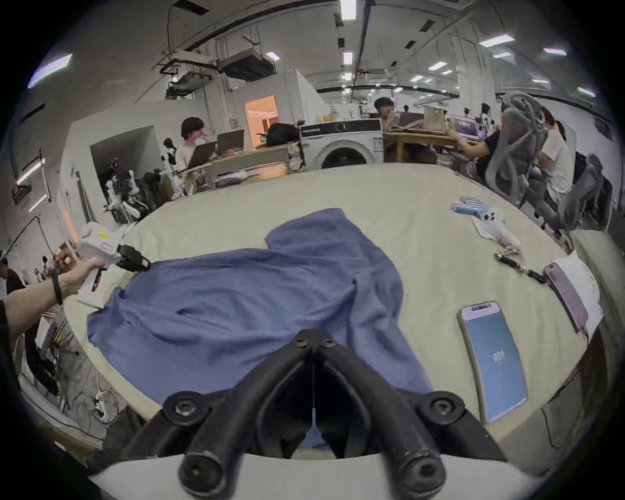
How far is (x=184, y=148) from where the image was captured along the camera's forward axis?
137.3 cm

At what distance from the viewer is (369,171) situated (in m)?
0.78

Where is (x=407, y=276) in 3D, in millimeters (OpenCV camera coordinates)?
(140, 38, 249)

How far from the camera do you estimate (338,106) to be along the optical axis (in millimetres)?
1174

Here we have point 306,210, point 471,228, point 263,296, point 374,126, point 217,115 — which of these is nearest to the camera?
point 263,296

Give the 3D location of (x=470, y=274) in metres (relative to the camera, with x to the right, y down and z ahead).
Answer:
(0.248, 0.038, 0.218)

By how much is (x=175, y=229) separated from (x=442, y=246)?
820 millimetres

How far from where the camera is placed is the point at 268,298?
9.62 inches

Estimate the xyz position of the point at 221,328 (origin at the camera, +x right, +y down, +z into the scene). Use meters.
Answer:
(-0.119, 0.103, 0.210)

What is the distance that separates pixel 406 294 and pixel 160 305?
39.8 centimetres

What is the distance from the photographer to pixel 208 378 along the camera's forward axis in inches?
6.22

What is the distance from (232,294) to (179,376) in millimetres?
143

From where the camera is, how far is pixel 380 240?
0.33m

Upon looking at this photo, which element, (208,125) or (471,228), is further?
(208,125)

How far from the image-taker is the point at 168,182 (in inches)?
141.21

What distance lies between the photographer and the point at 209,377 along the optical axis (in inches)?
6.30

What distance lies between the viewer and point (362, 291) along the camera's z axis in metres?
0.21

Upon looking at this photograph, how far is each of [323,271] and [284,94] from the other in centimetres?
656.7

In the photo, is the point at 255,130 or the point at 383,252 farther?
the point at 255,130

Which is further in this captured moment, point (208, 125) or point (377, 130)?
point (208, 125)

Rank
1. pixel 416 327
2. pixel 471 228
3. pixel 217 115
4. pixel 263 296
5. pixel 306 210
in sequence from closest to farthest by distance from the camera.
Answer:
1. pixel 416 327
2. pixel 263 296
3. pixel 471 228
4. pixel 306 210
5. pixel 217 115

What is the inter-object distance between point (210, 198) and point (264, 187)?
0.33m

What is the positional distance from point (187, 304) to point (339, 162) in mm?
1305
